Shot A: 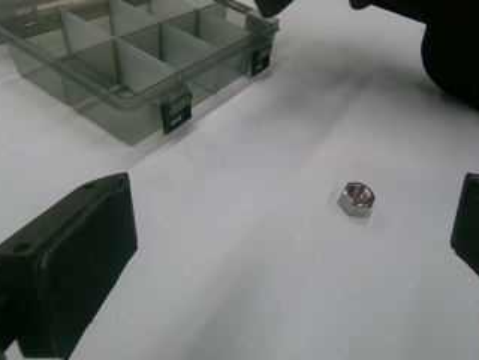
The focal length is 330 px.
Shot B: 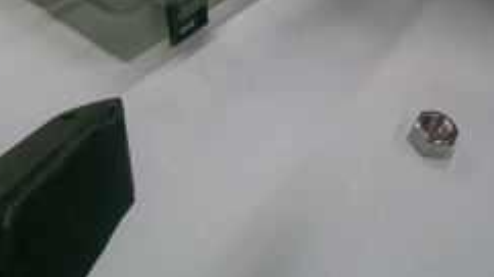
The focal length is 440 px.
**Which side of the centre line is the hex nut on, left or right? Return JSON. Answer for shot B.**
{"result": "right"}

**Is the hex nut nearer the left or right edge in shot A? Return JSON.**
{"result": "right"}

